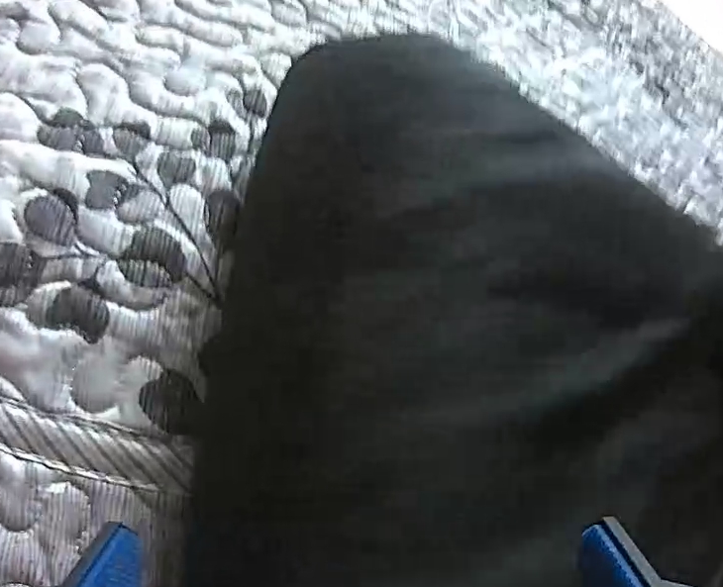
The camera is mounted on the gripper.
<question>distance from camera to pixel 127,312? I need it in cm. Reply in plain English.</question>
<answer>About 18.9 cm.</answer>
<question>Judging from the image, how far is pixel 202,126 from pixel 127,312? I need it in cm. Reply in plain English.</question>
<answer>Roughly 8.3 cm.</answer>
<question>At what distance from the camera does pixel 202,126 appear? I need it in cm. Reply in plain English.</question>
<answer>It's about 22.8 cm away.</answer>
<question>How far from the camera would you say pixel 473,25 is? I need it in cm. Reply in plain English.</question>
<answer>Somewhere near 35.1 cm.</answer>
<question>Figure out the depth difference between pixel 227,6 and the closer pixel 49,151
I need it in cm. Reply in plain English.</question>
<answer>Just about 7.0 cm.</answer>
